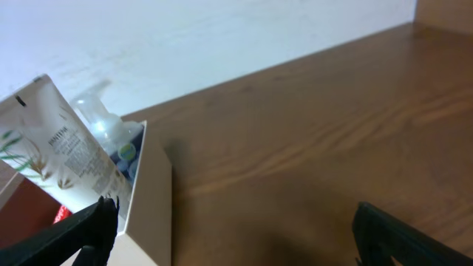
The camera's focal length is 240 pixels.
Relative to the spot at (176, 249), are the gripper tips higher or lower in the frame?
In the frame, the gripper tips appear higher than the spot at (176, 249).
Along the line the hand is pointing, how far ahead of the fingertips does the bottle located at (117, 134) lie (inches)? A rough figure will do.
Close to 8 in.
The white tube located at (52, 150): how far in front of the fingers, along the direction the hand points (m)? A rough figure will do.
0.09 m or so.
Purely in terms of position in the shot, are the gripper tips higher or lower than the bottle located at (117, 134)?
In the shot, the gripper tips appear lower than the bottle located at (117, 134).
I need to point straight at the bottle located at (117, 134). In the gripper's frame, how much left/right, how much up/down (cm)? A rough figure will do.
It's 15 cm to the left and 6 cm down.
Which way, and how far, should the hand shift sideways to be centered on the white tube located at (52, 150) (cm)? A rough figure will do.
Approximately 14 cm to the left.
